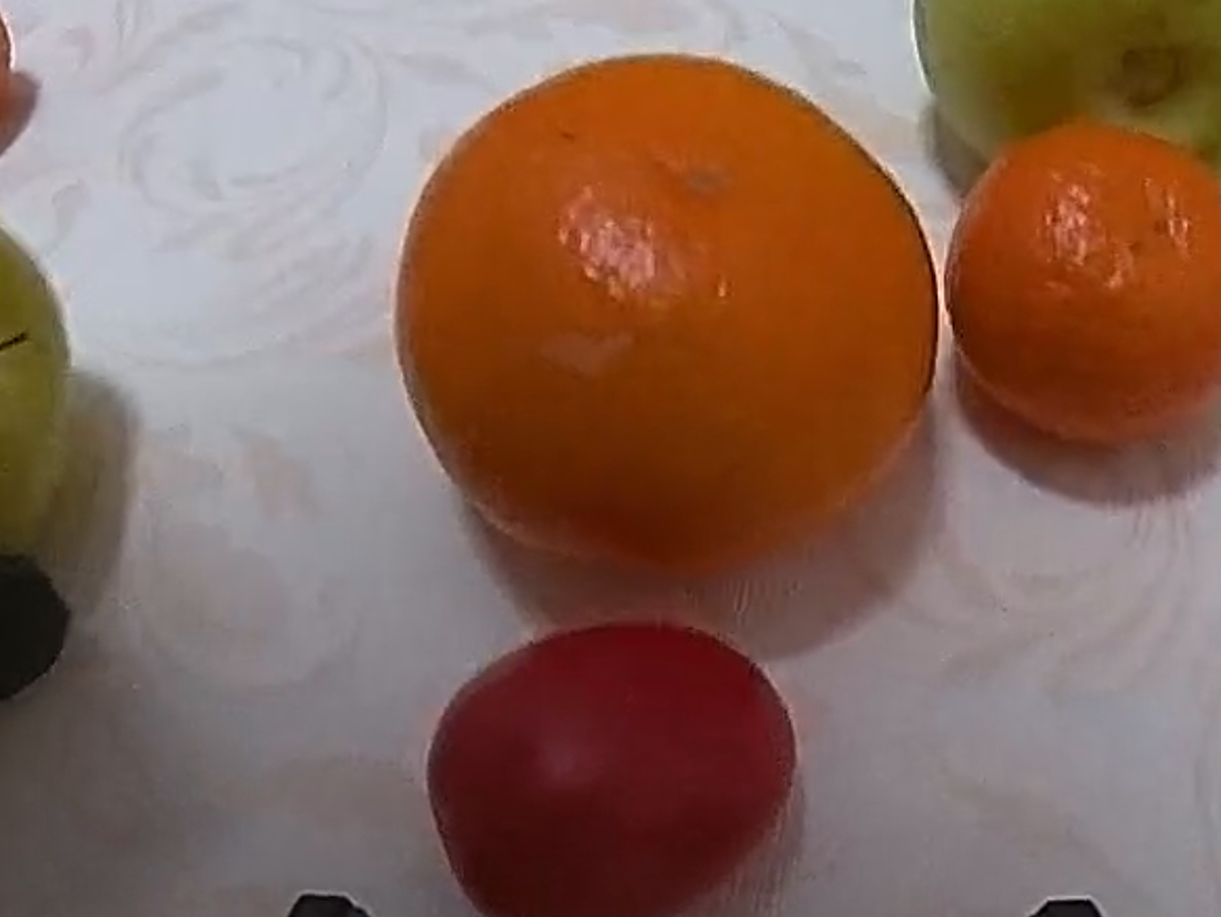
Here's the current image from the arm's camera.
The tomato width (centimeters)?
3.4
